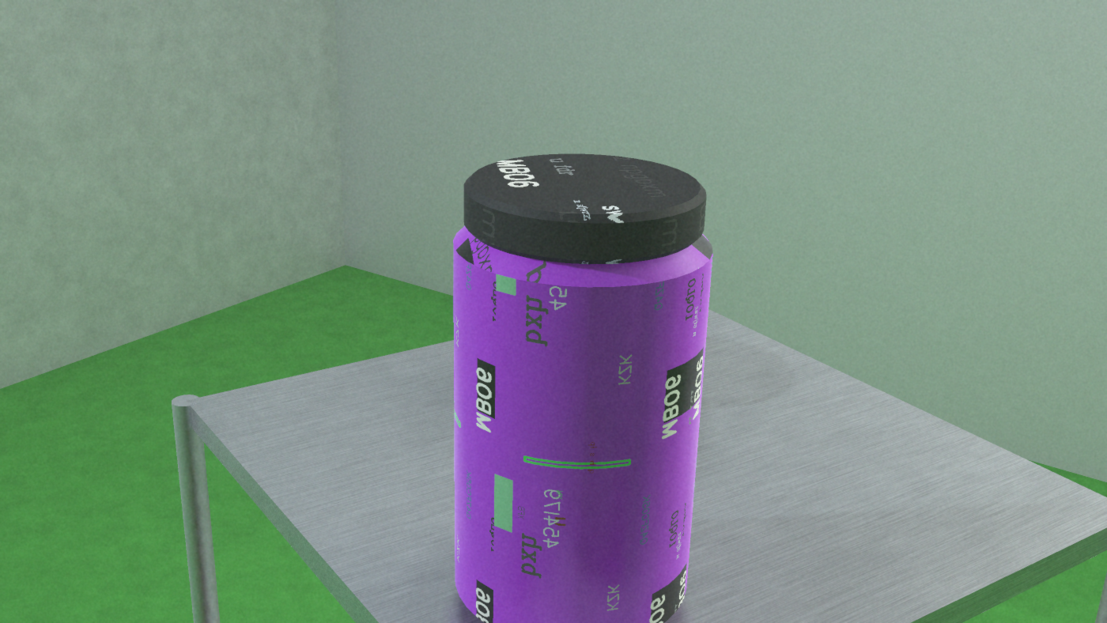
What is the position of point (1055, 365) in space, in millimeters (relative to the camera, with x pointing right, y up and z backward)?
(1267, -137, -2988)

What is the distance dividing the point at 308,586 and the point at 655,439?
2.260 meters

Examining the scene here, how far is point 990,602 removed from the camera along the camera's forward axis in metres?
0.437

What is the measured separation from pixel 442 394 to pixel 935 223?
2713 millimetres

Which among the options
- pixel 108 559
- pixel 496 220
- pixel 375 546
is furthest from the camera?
pixel 108 559

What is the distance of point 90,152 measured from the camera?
340.1cm

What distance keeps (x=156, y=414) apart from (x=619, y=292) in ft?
10.130

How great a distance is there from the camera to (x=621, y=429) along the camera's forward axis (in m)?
0.356

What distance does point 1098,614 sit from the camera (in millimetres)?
502

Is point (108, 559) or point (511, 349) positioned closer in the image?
point (511, 349)

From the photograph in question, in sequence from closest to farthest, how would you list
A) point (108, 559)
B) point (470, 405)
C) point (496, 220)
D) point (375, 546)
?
point (496, 220) < point (470, 405) < point (375, 546) < point (108, 559)

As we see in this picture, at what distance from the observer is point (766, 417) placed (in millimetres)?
557

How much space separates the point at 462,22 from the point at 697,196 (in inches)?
138.88

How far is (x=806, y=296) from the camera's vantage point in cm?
333.5

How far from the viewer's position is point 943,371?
316.4 cm

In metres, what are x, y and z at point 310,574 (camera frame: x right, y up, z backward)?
(-0.519, -0.561, -2.530)

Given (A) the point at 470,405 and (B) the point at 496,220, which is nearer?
(B) the point at 496,220

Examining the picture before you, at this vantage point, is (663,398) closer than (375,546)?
Yes

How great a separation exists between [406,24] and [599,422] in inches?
145.80

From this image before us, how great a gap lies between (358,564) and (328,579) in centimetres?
1.3

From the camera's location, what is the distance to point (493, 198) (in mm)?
347

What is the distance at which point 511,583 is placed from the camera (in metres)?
0.380

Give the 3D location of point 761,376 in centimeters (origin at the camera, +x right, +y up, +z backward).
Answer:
(10.5, -3.3, -60.0)
